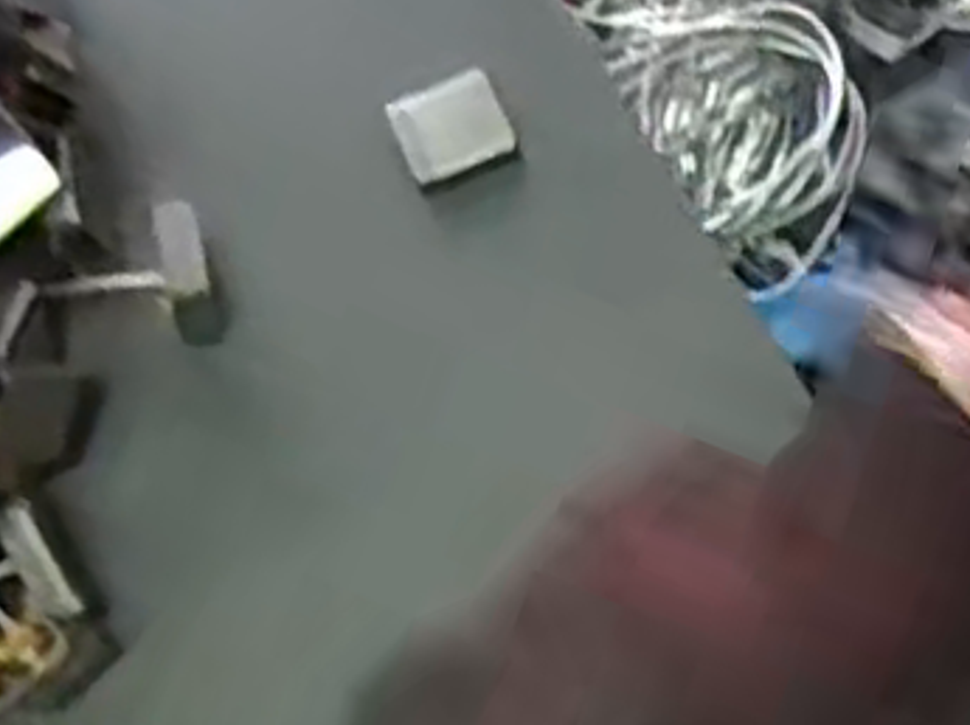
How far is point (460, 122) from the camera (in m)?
0.514
